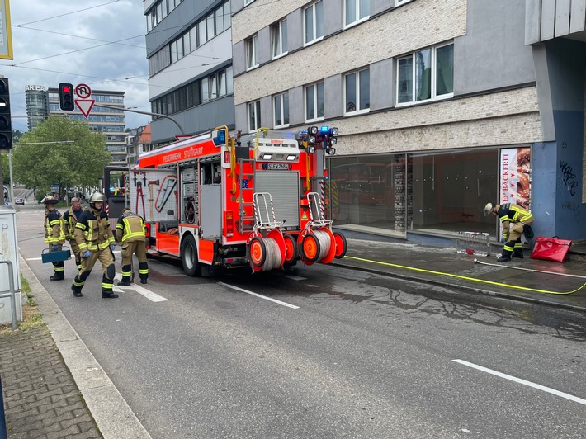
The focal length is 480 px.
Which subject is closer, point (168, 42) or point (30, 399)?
point (30, 399)

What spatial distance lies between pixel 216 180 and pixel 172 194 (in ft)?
7.58

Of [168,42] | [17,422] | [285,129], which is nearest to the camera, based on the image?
[17,422]

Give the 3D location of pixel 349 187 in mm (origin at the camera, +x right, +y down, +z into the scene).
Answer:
(2128, -1196, 18094)

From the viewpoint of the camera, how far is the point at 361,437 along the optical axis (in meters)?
3.65

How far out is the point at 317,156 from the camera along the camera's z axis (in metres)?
10.6

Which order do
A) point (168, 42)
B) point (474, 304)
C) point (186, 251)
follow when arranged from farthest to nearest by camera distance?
1. point (168, 42)
2. point (186, 251)
3. point (474, 304)

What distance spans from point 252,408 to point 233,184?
5.80 meters

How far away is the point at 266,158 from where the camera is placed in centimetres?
972

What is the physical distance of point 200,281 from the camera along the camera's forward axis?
33.2 ft

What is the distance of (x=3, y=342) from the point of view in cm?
588

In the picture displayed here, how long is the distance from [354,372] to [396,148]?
11339mm

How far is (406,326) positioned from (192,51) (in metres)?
26.3

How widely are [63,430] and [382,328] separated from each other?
412 cm

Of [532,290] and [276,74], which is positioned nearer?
[532,290]

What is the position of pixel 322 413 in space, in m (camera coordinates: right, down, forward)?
(0.25, 1.64, 4.06)

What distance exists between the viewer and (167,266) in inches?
487

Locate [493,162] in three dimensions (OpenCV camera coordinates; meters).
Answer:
(5.25, -1.50, 12.55)

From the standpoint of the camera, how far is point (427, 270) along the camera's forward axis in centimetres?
1065

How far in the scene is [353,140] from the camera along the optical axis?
17.0 meters

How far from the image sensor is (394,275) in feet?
34.3

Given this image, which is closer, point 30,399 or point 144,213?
point 30,399

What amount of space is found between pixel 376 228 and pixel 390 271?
6.00m
